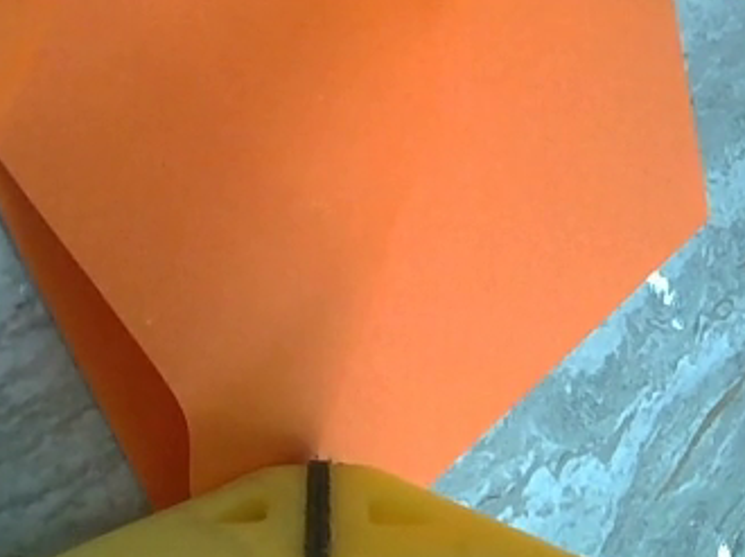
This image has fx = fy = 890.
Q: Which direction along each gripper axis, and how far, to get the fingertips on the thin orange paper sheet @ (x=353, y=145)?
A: right by 0.4cm, up by 3.6cm and forward by 1.6cm
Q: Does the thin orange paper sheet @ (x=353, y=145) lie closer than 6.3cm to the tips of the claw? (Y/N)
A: Y
